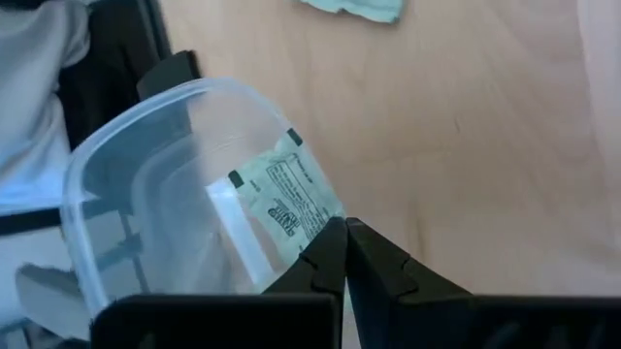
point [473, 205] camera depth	126 mm
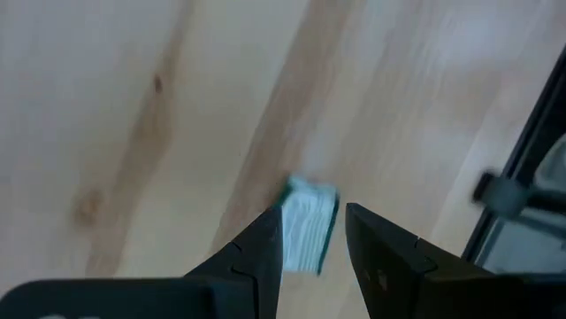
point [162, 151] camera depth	127 mm
